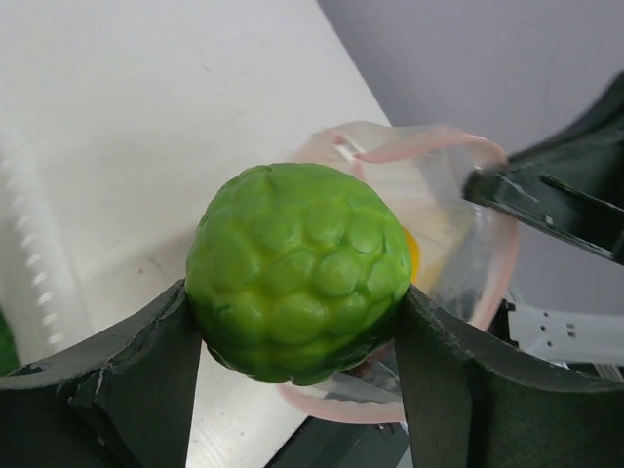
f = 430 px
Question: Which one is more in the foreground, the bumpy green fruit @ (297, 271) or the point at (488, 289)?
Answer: bumpy green fruit @ (297, 271)

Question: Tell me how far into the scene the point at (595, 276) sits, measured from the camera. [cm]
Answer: 71.6

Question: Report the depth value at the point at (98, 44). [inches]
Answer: 18.1

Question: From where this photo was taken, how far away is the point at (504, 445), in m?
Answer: 0.063

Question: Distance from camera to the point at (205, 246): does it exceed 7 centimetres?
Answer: yes

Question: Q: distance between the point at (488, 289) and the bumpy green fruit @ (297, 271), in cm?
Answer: 16.0

